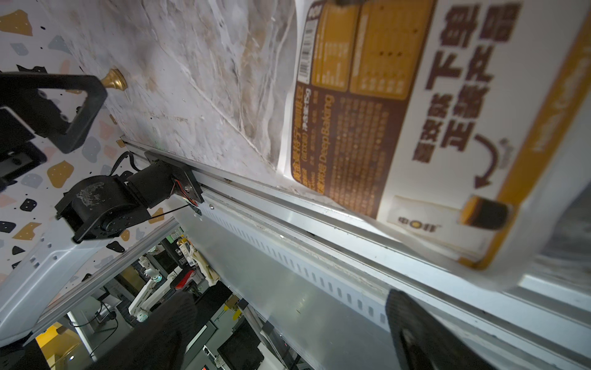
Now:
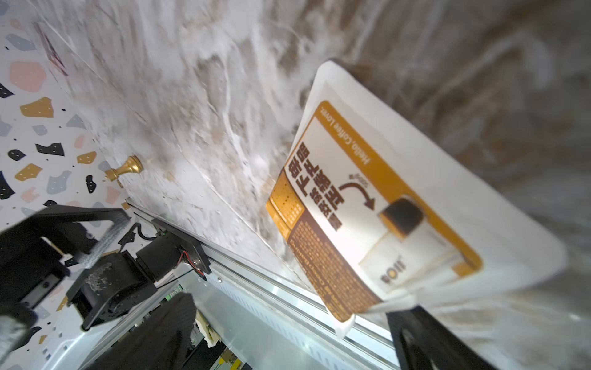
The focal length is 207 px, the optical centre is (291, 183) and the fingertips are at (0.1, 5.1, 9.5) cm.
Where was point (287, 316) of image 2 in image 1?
[279, 235]
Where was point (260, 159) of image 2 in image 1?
[237, 8]
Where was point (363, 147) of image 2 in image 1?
out of view
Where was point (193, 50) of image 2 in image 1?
out of view
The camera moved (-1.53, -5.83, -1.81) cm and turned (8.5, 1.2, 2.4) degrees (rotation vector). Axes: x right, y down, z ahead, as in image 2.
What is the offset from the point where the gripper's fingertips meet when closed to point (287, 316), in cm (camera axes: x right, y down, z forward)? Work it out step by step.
Same point in image 1: (279, 235)
Lens distortion: small, but non-square pixels can throw off triangulation
Depth ≈ 25.2 cm
Right of the camera ≈ -0.5 cm
Down from the camera ≈ 15.0 cm
From the fingertips = (right, down, depth) − fingertips = (-0.5, 15.0, 25.2) − (0.1, 5.1, 9.5) = (-0.6, 9.9, 15.7) cm
Is that point where the fingertips would close? no
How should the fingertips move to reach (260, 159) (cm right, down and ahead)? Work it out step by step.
Same point in image 1: (237, 8)
Lens distortion: small
With the camera's turn undone = (237, 8) rotated by (-8.5, -1.2, -2.4) degrees = (232, 56)
Shift in y = 56 − 159 = -103 px
Pixels from centre = 56 − 183 = -127 px
Depth = (focal length × move down − pixels from centre × move ahead) / shift = (207 × (-5.83) − (-127) × (-1.81)) / (-103) = (-1206.81 − 229.87) / (-103) = -1436.68 / (-103) = 13.9 cm
Right of the camera = (x − centre x) × depth / focal length = (260 − 291) × 13.9 / 207 = -2.1 cm
Down from the camera = (y − centre y) × depth / focal length = (159 − 183) × 13.9 / 207 = -1.6 cm
From the fingertips = (right, down, depth) − fingertips = (-2.1, -1.6, 13.9) − (0.1, 5.1, 9.5) = (-2.2, -6.7, 4.4) cm
Is that point where the fingertips would close? no
